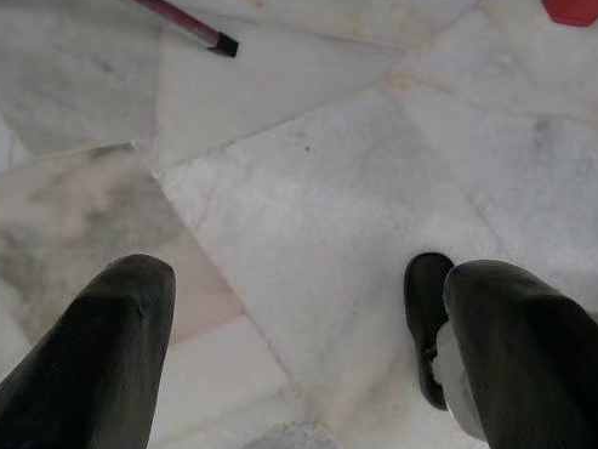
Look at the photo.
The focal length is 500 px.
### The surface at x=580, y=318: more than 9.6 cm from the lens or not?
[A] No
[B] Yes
A

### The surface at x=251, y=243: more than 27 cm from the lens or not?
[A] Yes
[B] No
A

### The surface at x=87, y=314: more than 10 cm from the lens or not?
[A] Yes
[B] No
B

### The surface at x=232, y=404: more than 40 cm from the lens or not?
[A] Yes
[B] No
A

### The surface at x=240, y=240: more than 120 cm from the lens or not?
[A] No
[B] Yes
A

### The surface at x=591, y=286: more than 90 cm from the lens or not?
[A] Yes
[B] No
B

